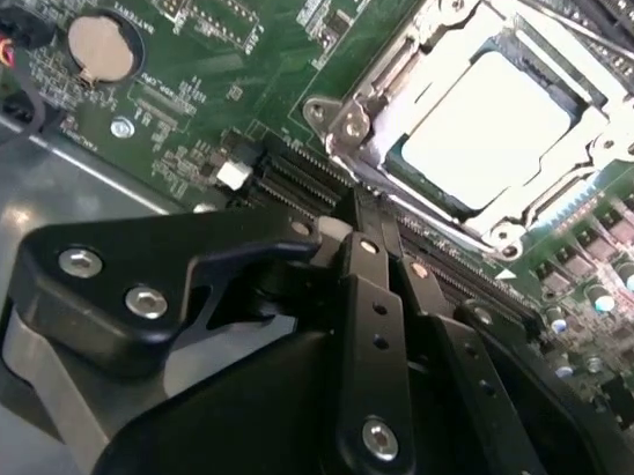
Pixel [181, 242] and pixel [406, 103] differ in depth, and the closer of them is pixel [181, 242].
Pixel [603, 235] and pixel [57, 420] differ in depth, and the closer of them is pixel [57, 420].
Pixel [168, 171] and pixel [532, 136] differ in depth, and the closer of them is pixel [532, 136].
The camera is separated from pixel [66, 184] by 158 millimeters.
The vector from pixel [181, 242] to pixel [168, 171] has a length of 94 millimeters.
